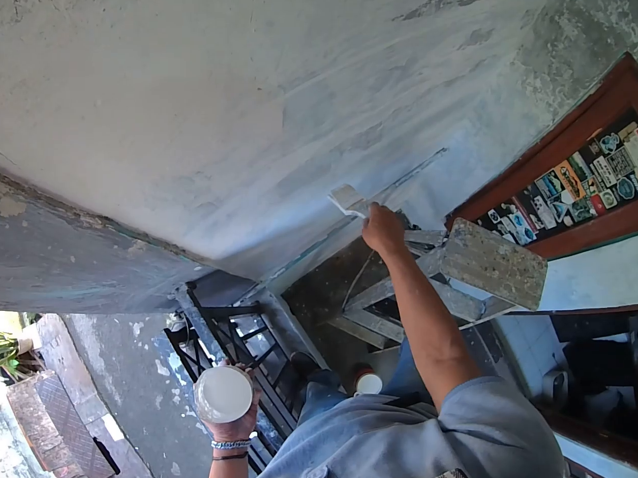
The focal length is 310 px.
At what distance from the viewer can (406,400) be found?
531 mm

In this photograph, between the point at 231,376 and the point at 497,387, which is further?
the point at 231,376

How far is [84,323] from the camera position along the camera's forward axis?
1.88 meters

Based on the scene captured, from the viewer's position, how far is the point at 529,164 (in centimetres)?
93.5

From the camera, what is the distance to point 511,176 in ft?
3.52

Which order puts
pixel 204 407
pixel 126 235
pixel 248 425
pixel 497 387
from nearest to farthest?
pixel 497 387 < pixel 126 235 < pixel 204 407 < pixel 248 425

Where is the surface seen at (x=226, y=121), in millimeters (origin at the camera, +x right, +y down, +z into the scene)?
(-103, -135, 327)

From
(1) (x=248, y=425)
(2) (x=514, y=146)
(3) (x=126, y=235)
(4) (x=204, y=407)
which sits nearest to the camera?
(3) (x=126, y=235)

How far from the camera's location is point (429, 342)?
429 mm

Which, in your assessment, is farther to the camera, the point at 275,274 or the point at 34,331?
the point at 34,331

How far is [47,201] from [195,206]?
0.811 ft

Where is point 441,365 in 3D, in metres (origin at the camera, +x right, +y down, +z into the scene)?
(0.175, 0.175, 0.387)

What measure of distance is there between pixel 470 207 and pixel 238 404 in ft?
4.68

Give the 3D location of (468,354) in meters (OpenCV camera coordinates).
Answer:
(0.211, 0.159, 0.378)

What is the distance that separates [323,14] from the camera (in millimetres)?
264

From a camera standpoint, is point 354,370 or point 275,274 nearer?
point 275,274

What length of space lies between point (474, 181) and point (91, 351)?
275.0 cm

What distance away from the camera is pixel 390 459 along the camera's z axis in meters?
0.25

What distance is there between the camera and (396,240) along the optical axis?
1.806 ft

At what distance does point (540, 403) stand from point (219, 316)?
249.7cm

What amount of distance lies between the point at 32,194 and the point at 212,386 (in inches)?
14.45

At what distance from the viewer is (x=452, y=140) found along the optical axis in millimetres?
1241

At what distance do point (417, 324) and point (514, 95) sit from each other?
84.7 cm
